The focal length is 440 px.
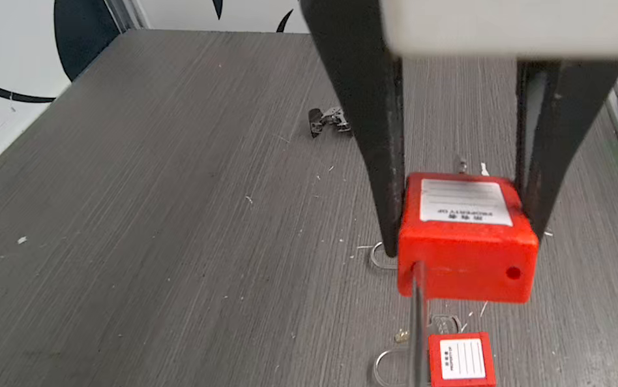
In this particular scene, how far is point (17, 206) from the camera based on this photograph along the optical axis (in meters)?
0.533

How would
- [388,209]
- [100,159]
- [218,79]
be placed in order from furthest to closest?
[218,79] → [100,159] → [388,209]

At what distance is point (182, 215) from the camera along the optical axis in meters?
0.479

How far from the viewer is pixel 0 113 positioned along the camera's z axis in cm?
64.1

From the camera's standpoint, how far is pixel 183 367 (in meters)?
0.364

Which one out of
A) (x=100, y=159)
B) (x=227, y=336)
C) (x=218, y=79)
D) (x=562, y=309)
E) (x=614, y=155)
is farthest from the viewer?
(x=218, y=79)

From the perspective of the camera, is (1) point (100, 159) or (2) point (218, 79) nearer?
(1) point (100, 159)

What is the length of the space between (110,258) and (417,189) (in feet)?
1.271

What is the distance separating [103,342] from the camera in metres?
0.396

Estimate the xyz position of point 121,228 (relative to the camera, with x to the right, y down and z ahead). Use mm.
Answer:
(-174, 33, 482)

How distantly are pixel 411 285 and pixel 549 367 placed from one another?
0.251m

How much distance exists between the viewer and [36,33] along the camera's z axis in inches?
27.07

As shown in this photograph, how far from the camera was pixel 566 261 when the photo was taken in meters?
0.348

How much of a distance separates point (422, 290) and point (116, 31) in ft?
2.750

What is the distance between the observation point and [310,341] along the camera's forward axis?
0.354m

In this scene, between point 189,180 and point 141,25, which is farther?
point 141,25

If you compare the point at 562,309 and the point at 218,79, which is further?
the point at 218,79

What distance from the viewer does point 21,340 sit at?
0.413 m

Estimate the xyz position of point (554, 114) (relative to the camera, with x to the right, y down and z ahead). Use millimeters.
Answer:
(64, -19, 103)

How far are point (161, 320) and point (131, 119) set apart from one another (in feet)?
0.980

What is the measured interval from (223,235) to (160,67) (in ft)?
1.121

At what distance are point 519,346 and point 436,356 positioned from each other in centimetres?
7.2

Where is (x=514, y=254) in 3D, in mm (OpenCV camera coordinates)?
(55, 15, 108)
